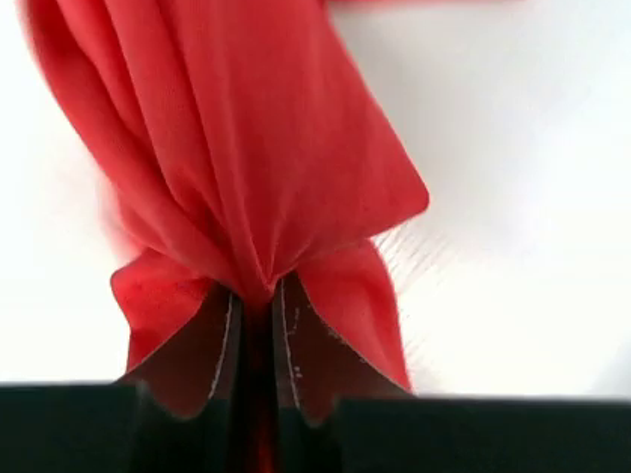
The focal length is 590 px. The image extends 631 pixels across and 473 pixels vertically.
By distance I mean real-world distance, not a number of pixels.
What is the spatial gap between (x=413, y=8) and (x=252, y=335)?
0.662 ft

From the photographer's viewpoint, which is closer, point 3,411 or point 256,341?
point 3,411

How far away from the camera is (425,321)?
10.66 inches

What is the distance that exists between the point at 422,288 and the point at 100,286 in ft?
0.482

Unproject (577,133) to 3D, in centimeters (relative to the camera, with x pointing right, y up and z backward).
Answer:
(11.7, 4.6, -27.1)

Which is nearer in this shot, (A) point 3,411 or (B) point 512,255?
(A) point 3,411

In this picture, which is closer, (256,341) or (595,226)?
(256,341)

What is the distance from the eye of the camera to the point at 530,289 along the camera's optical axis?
0.273m

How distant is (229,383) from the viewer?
0.079 meters

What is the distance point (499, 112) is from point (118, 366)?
20.8 cm

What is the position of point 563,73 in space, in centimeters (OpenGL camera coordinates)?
(11.1, 7.4, -27.0)

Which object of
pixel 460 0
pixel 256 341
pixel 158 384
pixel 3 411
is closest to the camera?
pixel 3 411

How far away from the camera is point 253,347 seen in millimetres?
114

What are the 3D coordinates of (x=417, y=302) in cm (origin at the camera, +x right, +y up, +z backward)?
(4.5, -2.9, -27.0)

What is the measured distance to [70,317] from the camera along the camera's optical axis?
26.4cm

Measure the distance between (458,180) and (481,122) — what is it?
0.091ft

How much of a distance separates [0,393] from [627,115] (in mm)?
293

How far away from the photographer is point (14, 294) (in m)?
0.262

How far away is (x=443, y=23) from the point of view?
0.877ft

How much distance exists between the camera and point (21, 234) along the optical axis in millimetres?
262

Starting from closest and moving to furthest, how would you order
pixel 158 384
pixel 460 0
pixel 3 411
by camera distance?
pixel 3 411
pixel 158 384
pixel 460 0

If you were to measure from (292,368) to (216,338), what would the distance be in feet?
0.058

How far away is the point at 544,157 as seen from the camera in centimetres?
27.1
